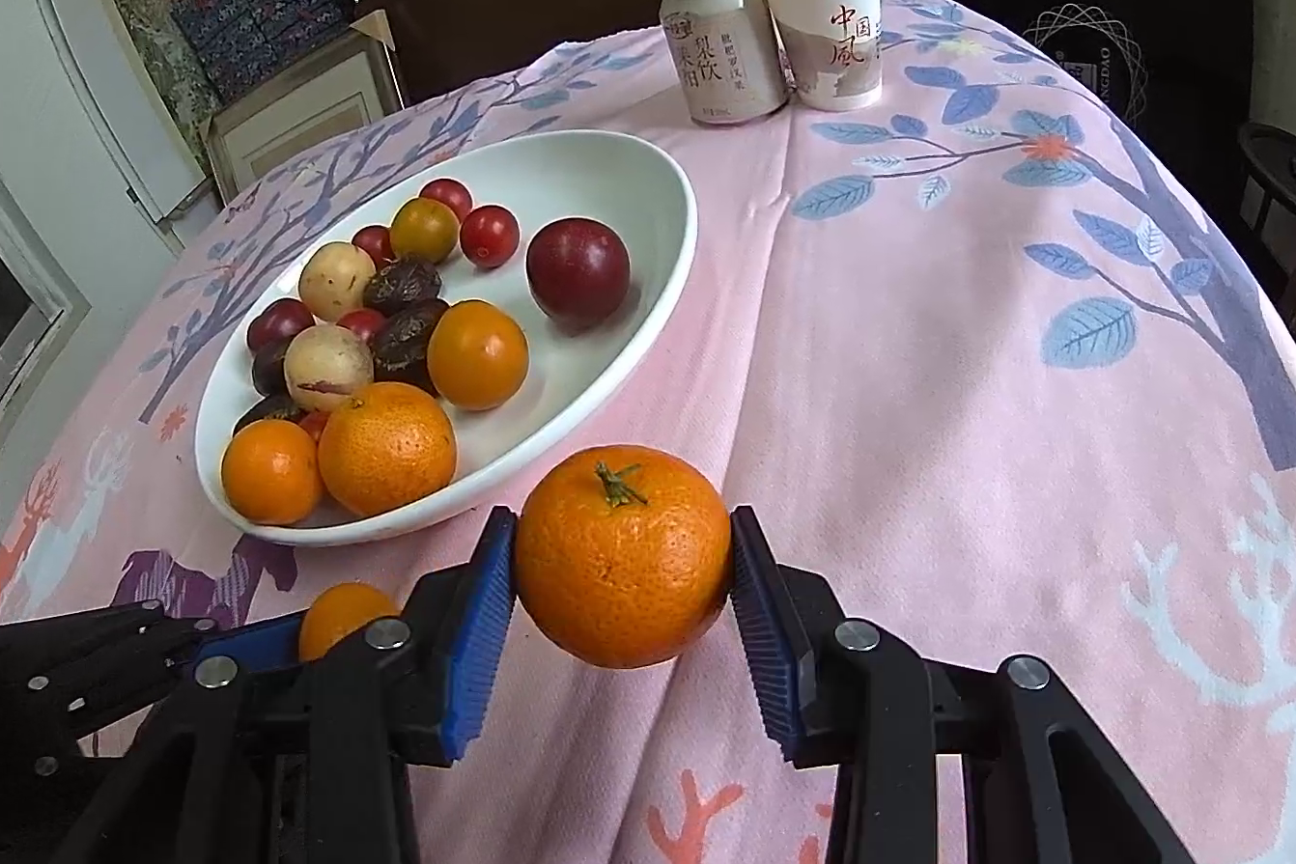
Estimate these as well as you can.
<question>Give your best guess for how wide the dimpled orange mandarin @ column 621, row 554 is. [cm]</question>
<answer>about 4.1 cm</answer>
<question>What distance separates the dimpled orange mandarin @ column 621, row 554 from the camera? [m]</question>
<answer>about 0.100 m</answer>
